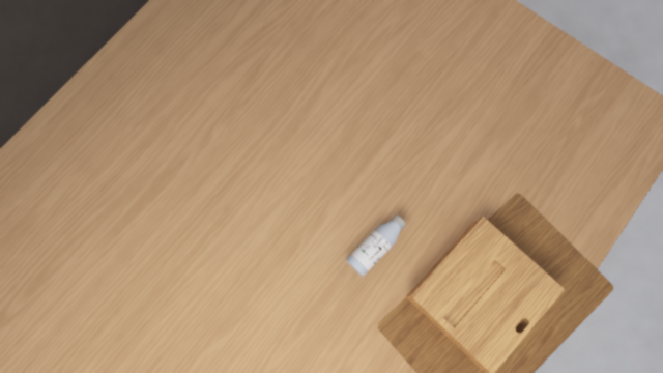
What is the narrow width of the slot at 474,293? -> 0.027 metres
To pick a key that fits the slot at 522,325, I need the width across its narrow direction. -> 0.015 metres
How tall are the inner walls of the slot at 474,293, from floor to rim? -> 0.009 metres
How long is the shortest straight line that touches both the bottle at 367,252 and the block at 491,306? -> 0.088 metres
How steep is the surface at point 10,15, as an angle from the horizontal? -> 90 degrees
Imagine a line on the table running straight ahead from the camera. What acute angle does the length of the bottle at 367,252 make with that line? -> 45 degrees
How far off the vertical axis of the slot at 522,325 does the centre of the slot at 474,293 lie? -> 0.103 metres
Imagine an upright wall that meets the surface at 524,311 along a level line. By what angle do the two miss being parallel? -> 90 degrees
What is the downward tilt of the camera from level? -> 76 degrees
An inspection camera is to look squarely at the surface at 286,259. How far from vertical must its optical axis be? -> 0 degrees
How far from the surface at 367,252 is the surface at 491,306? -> 0.254 metres
